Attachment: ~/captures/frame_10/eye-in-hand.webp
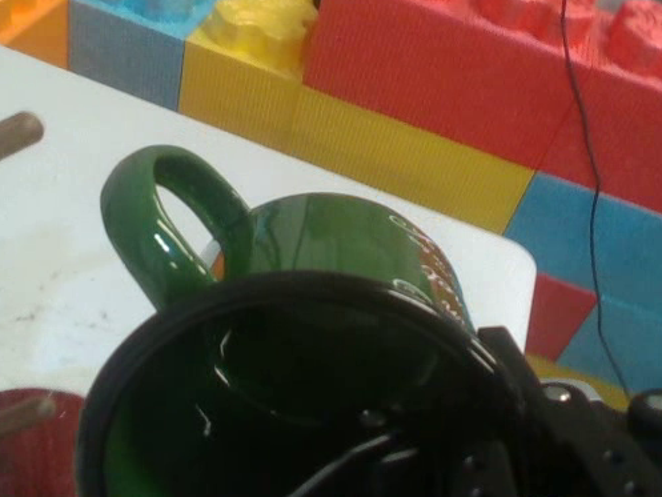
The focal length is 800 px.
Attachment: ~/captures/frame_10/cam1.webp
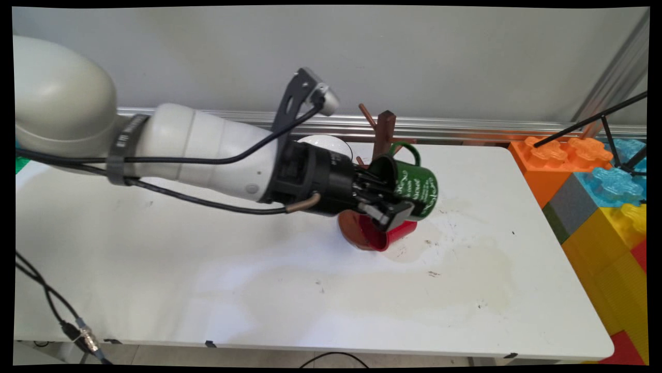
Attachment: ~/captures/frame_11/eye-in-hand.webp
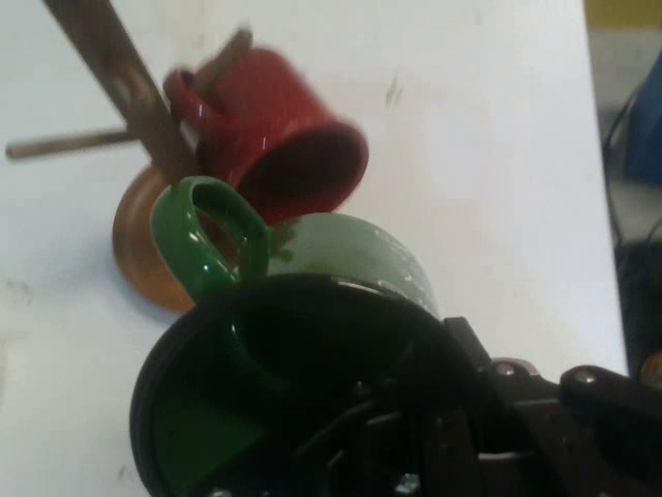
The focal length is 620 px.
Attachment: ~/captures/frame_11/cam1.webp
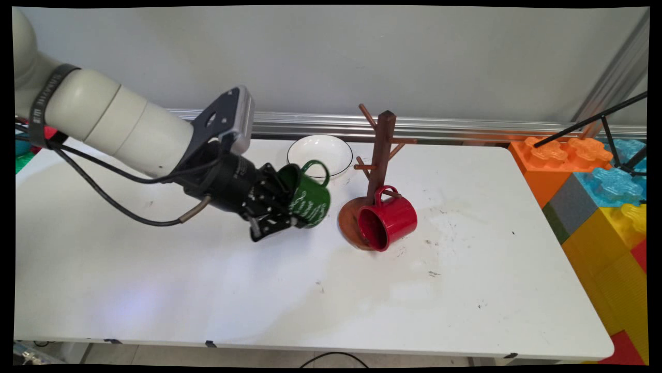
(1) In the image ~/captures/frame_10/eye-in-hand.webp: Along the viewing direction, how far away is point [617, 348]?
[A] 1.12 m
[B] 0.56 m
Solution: A
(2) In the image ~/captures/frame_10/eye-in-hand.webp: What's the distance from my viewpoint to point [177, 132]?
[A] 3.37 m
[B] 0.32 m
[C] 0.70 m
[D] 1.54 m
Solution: C
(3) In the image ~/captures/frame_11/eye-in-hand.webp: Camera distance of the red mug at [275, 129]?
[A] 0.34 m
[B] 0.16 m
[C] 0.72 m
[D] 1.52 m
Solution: A
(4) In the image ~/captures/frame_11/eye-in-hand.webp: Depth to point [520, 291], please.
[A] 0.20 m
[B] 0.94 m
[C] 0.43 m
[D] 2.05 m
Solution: C
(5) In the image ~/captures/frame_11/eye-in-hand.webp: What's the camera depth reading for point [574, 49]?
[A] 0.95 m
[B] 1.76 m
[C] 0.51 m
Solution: C
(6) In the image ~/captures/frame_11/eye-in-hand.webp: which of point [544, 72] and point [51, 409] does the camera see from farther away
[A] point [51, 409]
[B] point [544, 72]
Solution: B
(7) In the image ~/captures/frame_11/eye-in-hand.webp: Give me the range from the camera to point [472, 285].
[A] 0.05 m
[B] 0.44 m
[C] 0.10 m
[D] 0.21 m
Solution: B
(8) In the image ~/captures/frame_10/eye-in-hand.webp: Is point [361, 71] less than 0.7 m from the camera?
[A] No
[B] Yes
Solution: A
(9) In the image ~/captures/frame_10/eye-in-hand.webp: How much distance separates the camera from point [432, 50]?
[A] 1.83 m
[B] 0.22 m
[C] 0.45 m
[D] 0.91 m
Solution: D
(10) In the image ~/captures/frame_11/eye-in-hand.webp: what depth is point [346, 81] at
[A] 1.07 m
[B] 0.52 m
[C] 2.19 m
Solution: B
